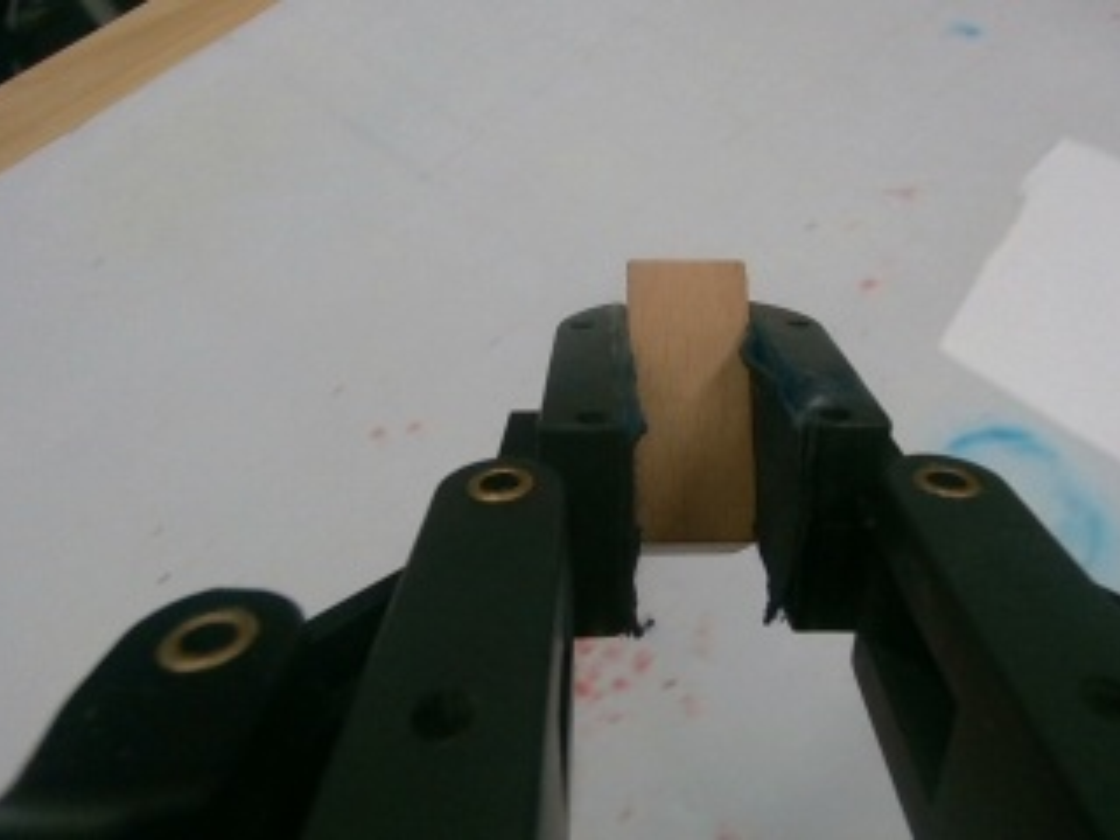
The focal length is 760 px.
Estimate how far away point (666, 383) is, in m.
0.101
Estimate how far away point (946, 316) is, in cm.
24.4
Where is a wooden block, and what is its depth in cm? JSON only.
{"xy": [687, 295], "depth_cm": 10.4}
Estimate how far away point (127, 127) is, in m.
0.328
